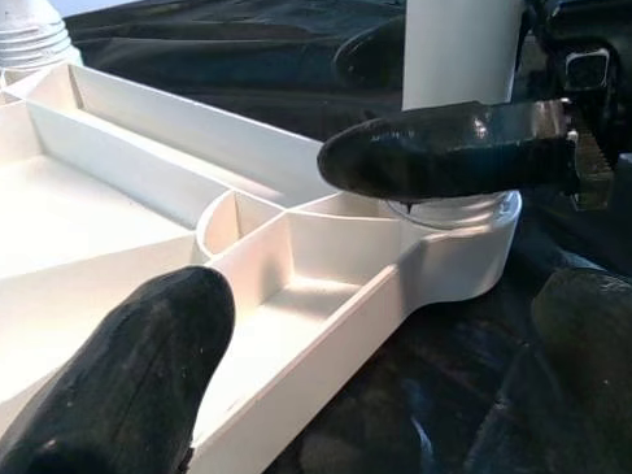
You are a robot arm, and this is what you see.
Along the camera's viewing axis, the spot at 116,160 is 10.4 in out.
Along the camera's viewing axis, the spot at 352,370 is 6.5 in out.
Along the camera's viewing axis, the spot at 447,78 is 6.7 in out.
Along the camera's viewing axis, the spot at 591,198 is 5.4 in out.
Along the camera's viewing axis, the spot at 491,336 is 7.1 in out.
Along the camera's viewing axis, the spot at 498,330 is 7.2 in out.
